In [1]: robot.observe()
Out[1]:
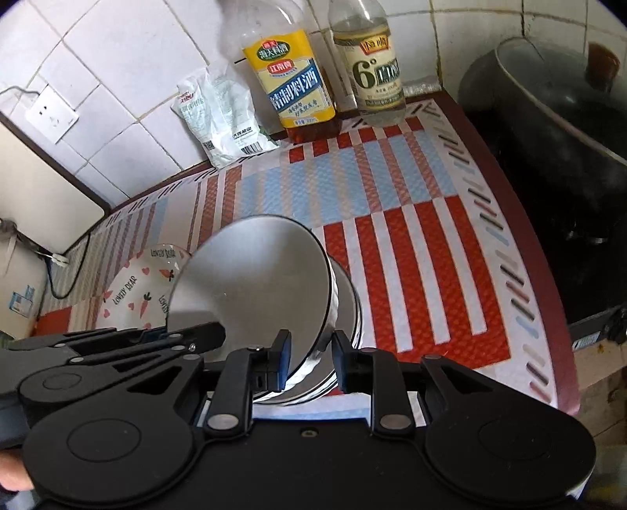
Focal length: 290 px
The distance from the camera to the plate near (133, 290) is 0.33 metres.
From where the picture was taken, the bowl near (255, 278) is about 0.17 metres away.
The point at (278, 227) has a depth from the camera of 0.17 metres.
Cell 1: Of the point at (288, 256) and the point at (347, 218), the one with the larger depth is the point at (347, 218).
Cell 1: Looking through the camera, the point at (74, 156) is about 0.37 metres away.
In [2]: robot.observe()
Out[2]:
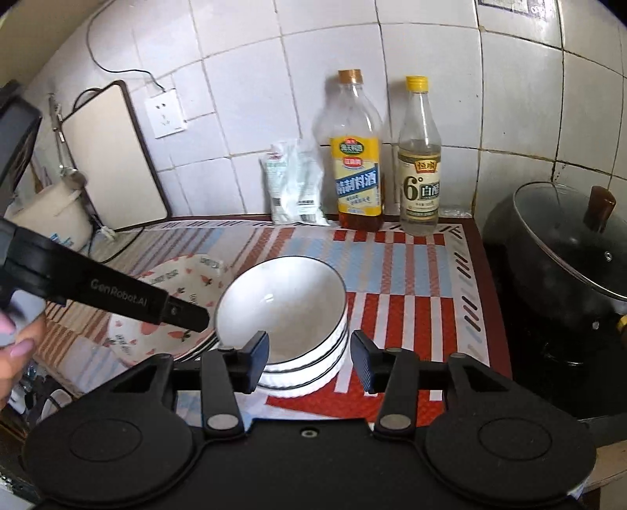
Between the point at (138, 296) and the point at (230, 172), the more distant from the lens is the point at (230, 172).
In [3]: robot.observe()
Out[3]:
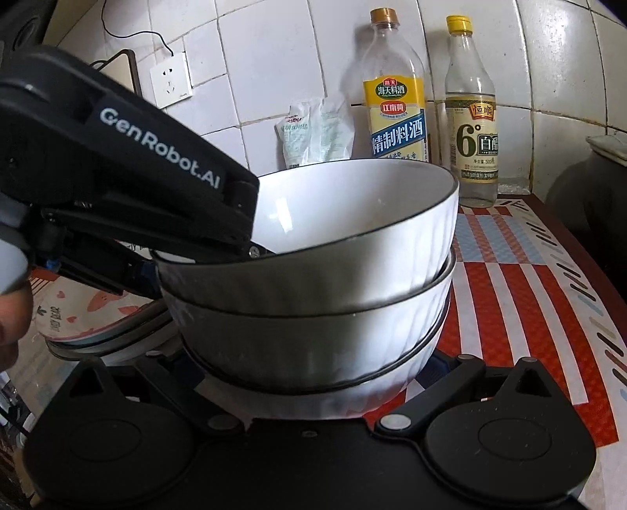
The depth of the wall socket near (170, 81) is 0.39 metres.
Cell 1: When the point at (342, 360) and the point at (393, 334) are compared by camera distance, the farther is the point at (393, 334).
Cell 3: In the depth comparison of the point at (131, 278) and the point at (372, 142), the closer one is the point at (131, 278).
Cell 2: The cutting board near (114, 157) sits 0.54 metres from the camera.
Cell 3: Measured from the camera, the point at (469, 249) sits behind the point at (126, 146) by 0.19 metres.
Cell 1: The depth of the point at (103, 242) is 0.47 metres.
